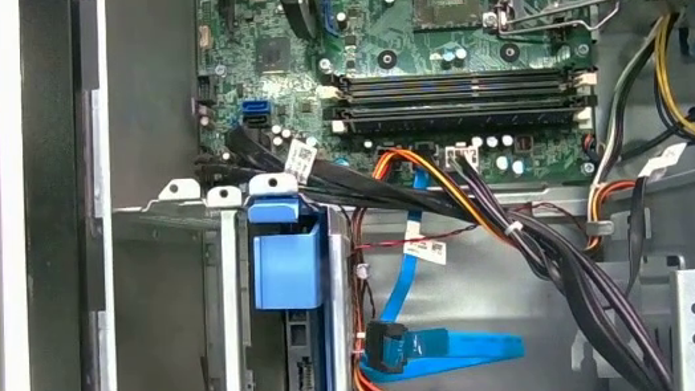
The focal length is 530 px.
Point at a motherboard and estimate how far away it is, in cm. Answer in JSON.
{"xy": [357, 40], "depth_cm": 32.6}
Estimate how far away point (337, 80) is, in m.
0.311
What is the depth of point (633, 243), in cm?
24.7
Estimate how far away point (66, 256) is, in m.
0.173
